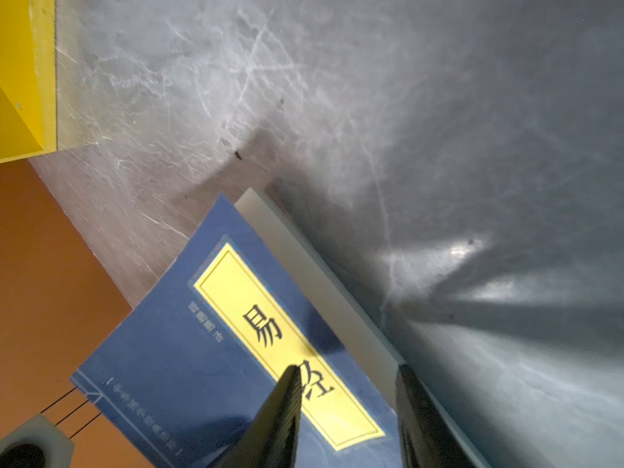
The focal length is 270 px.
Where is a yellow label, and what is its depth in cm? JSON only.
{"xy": [227, 284], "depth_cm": 11.0}
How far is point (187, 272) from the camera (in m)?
0.116
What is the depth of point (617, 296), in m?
0.067
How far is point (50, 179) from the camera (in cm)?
44.6
